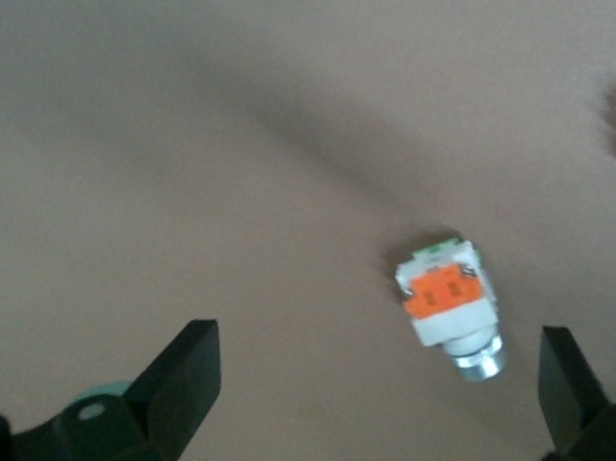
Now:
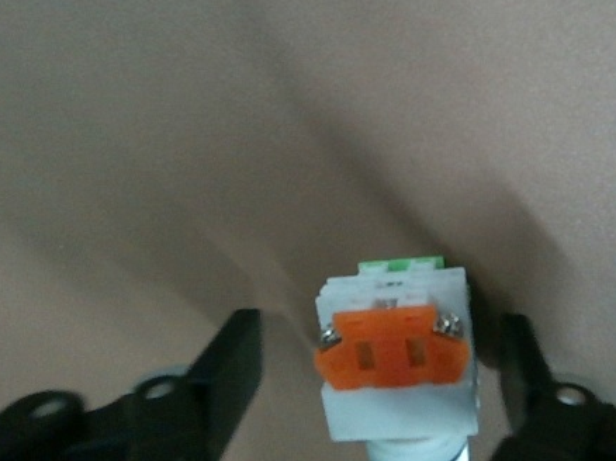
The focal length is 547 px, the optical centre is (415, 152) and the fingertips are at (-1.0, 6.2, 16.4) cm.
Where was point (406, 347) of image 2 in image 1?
[449, 288]
